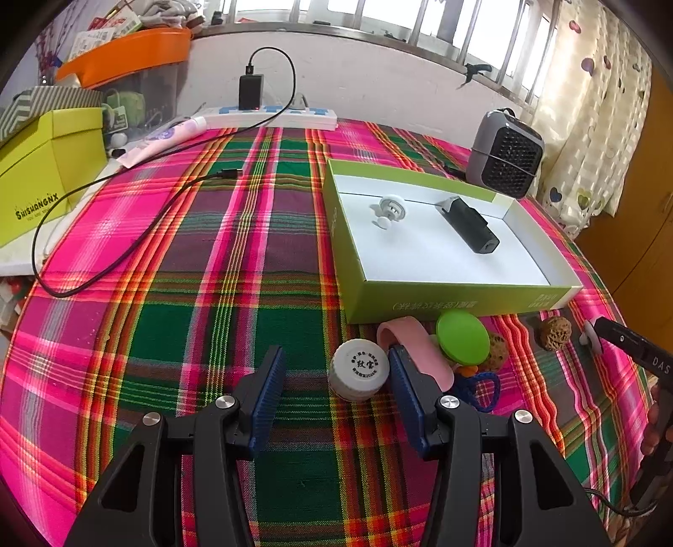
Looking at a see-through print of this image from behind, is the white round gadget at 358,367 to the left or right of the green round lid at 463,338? right
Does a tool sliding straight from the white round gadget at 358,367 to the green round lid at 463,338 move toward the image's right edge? yes
